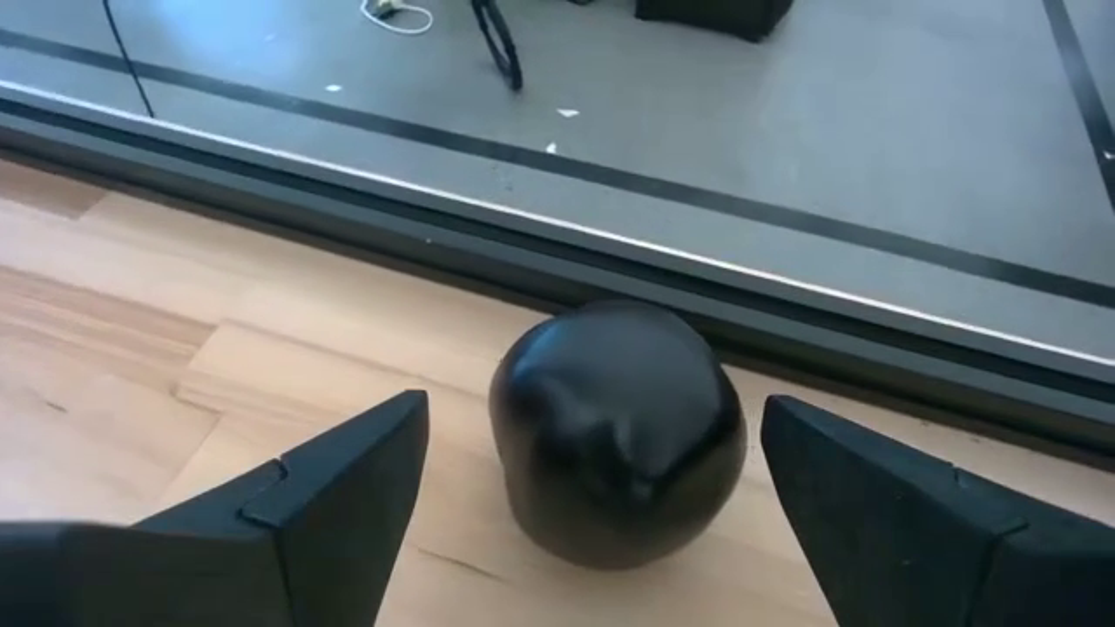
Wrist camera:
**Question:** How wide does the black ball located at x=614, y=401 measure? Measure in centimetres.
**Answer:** 5.2 cm

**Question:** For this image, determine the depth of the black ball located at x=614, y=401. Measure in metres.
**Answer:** 0.112 m

